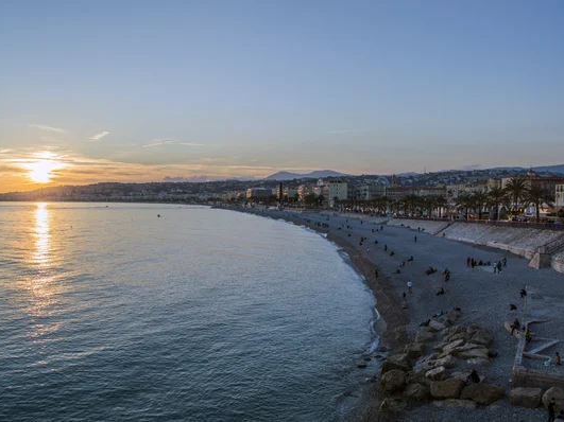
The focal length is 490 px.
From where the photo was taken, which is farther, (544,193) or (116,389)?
(544,193)

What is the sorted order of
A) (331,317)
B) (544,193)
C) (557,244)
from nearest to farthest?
1. (331,317)
2. (557,244)
3. (544,193)

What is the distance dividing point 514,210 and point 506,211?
12.5ft

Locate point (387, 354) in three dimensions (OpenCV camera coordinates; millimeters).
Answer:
(4093, 5603, 19201)

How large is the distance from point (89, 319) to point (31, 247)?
134 feet

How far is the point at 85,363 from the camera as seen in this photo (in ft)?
61.0

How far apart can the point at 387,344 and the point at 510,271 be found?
1479 centimetres

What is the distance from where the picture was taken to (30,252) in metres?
53.9

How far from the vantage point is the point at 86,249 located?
57.6 metres

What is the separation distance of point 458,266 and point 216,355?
22512 mm

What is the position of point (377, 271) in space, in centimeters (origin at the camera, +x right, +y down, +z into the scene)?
(719, 460, 3712)

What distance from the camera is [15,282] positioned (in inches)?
1371

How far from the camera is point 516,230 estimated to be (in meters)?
44.6

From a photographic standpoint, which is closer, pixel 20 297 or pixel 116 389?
pixel 116 389

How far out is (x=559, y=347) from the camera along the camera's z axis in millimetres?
15575

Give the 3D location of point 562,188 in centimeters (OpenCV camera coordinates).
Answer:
(3726, -303, 6562)

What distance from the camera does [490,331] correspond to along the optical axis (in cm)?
1914

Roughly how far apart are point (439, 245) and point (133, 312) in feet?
112

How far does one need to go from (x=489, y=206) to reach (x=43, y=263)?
58721 mm

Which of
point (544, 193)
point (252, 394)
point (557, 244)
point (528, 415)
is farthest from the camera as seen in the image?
point (544, 193)

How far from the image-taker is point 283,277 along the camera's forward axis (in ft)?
124

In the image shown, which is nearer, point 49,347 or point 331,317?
point 49,347

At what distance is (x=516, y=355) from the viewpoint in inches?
579
